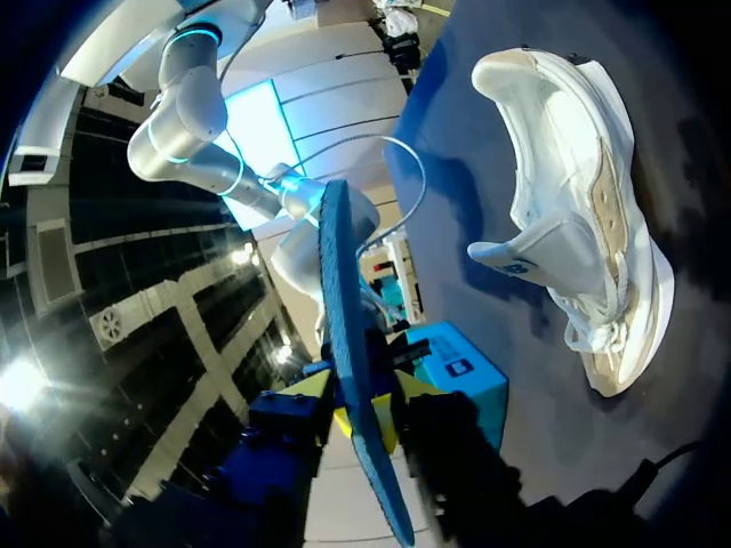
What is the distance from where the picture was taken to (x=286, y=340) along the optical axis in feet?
20.704

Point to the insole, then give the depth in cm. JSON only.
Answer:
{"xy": [342, 320], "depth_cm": 7.8}

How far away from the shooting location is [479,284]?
463 millimetres

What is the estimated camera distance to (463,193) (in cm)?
41.3

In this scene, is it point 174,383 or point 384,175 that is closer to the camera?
point 384,175

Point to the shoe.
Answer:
[571, 206]

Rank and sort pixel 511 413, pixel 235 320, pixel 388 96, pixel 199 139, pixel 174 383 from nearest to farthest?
pixel 199 139
pixel 511 413
pixel 388 96
pixel 174 383
pixel 235 320

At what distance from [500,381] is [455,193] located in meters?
0.395

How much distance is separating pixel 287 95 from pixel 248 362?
4.915m

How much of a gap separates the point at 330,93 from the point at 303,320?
2431 mm

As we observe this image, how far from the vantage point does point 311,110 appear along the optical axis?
177.0 cm

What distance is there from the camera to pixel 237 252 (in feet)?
16.894

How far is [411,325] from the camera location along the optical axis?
66.21 inches

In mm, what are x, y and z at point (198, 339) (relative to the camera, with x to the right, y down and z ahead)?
(-2895, 1047, 3422)

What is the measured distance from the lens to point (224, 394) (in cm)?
358.4

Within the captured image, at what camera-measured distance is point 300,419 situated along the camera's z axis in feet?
0.226

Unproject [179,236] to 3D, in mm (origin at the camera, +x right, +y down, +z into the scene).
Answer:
(-3375, -790, 3454)

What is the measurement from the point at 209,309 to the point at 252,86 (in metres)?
4.076

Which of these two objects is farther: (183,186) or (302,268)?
(183,186)
